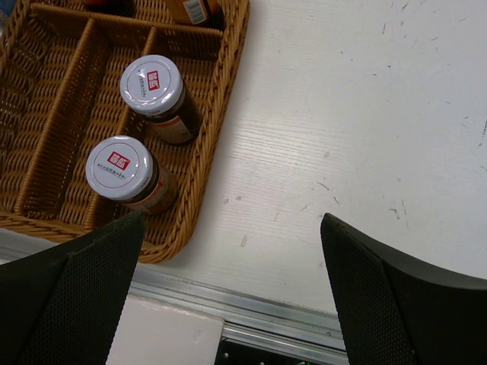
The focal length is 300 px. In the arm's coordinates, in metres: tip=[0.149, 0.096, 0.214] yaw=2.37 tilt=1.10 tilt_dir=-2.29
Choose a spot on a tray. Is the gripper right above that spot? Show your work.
Tray: pixel (74, 96)
Where the gripper would land: (255, 237)
Offset right in the picture ≈ -0.222 m
Offset up in the picture ≈ 0.169 m
Picture right, in the arm's axes = (cos(yaw), sin(yaw)) = (cos(2.37), sin(2.37)) = (-0.717, 0.697)
Picture up, in the arm's axes = (-sin(yaw), cos(yaw)) = (-0.697, -0.717)
Move = offset right * picture right + offset up * picture up = -0.222 * (-0.717, 0.697) + 0.169 * (-0.697, -0.717) = (0.041, -0.276) m
Goal = tip + move = (0.149, 0.096) + (0.041, -0.276) = (0.190, -0.180) m
Length of the move = sqrt(0.041^2 + (-0.276)^2) = 0.279 m
Lined up (within 0.02 m)? 0.279 >= 0.02, so no
